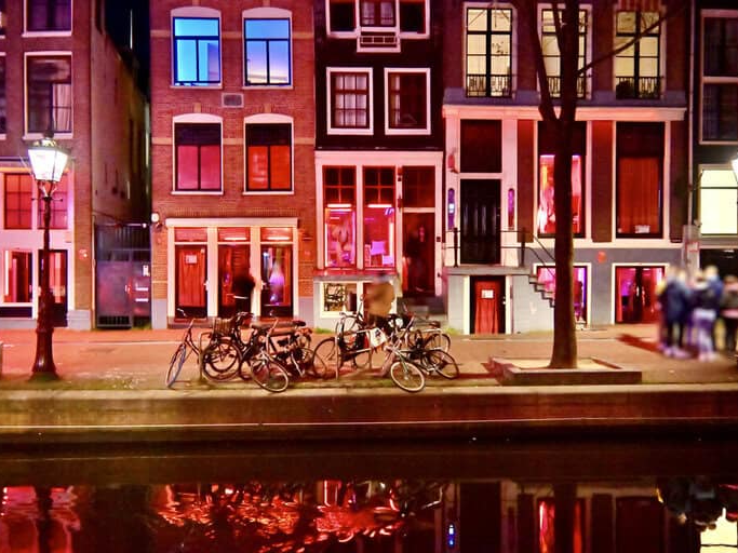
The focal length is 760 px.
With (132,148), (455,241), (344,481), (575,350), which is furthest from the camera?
(132,148)

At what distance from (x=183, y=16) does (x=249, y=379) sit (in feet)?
53.3

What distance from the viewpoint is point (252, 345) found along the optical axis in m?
14.8

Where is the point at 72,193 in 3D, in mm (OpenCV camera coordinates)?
(-10001, -2792, 25628)

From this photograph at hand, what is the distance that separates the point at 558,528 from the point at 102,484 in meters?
6.60

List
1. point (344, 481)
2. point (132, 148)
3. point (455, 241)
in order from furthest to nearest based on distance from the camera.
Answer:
1. point (132, 148)
2. point (455, 241)
3. point (344, 481)

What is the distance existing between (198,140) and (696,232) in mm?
17046

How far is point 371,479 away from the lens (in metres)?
11.6

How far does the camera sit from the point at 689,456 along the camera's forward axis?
12.6 meters

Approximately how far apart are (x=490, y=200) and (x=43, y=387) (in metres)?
15.9

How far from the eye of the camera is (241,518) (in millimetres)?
9745

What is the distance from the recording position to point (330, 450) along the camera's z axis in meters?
13.2

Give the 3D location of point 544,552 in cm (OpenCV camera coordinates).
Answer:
(199, 314, 859)

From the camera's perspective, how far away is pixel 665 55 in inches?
1008

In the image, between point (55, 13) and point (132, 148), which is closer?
point (55, 13)

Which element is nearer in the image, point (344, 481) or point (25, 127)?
point (344, 481)

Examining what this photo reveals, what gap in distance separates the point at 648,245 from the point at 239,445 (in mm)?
17300

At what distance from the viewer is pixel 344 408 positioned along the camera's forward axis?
535 inches

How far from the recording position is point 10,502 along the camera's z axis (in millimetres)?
10360

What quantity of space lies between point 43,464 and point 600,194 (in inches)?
774

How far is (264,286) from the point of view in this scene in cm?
2626

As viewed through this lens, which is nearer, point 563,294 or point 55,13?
point 563,294

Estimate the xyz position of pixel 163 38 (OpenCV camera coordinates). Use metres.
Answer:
(-7.07, -8.20, 26.09)
